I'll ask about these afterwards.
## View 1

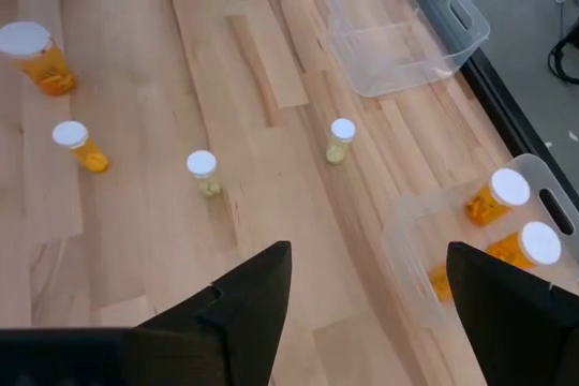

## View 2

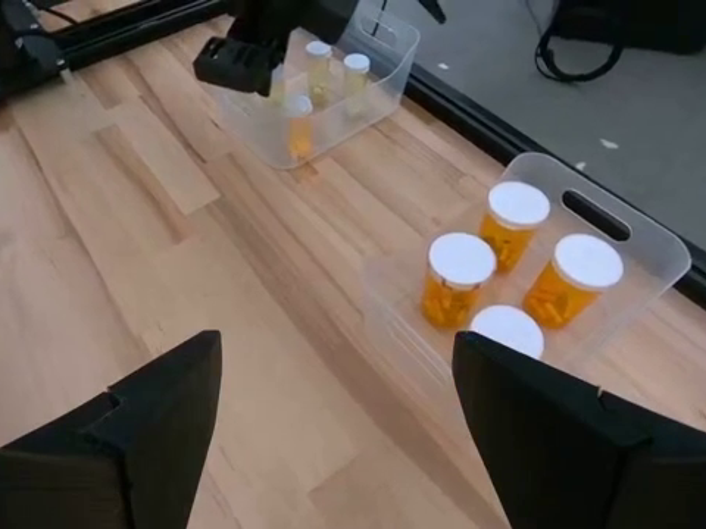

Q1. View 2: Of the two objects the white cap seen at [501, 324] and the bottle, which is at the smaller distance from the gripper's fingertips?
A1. white cap

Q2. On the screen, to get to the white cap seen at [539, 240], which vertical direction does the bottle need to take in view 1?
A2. down

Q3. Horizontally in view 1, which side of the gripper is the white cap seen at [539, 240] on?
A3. right

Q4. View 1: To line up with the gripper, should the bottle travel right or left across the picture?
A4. right

